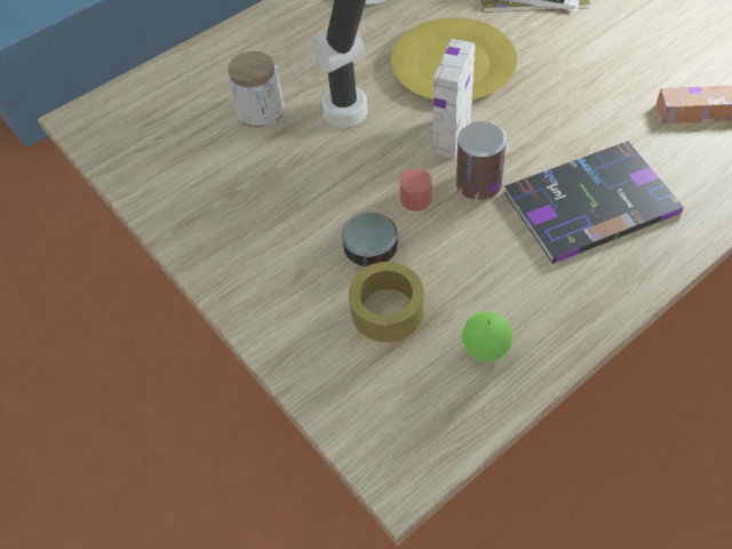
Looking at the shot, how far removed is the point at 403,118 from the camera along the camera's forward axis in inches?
55.88

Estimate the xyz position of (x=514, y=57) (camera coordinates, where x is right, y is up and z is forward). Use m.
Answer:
(0.268, 0.392, 1.467)

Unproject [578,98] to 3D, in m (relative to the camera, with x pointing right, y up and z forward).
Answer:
(0.373, 0.308, 1.420)

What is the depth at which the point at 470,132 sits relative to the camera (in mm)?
1239

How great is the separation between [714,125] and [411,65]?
538mm

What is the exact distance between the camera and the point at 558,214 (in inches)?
49.46

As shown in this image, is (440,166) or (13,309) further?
(13,309)

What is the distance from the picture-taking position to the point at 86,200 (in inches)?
88.50

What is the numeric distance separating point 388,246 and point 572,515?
2.624 ft

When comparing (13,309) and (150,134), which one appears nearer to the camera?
(150,134)

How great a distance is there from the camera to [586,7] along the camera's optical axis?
155.8 centimetres

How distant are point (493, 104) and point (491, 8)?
0.842ft

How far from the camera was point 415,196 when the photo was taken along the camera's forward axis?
1268mm

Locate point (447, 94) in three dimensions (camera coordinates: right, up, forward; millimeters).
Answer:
(126, 276, 1247)

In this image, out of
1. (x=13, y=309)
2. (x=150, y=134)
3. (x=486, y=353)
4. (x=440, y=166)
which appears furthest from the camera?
(x=13, y=309)

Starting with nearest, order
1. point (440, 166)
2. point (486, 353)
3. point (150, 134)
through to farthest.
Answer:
point (486, 353) → point (440, 166) → point (150, 134)

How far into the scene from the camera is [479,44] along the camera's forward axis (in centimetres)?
151.0

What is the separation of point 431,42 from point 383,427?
2.548 ft

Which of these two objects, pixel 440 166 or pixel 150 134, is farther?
pixel 150 134

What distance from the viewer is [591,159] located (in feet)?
4.320

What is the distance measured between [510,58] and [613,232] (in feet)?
1.380

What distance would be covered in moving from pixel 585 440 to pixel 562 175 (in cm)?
70.8

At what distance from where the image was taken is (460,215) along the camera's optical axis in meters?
1.287
